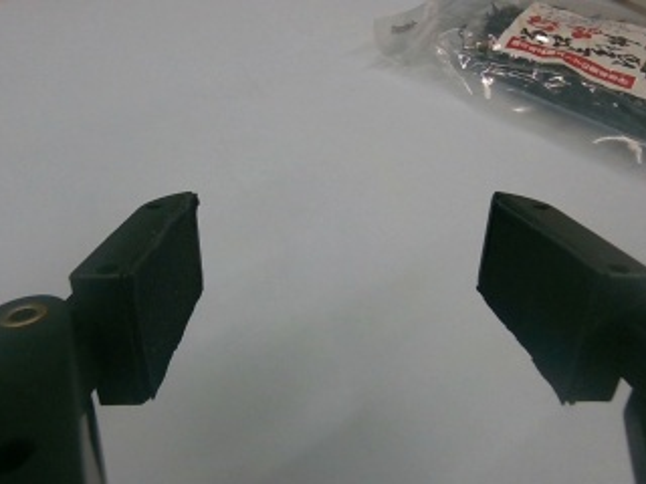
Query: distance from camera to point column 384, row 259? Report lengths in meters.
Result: 0.199 m
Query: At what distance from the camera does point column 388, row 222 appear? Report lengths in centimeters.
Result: 21.2 cm
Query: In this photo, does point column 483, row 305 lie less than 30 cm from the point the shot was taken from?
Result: yes
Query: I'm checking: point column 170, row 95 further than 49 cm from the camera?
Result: no
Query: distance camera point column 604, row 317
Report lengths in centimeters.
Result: 7.7 cm
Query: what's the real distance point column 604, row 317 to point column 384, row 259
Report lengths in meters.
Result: 0.124 m
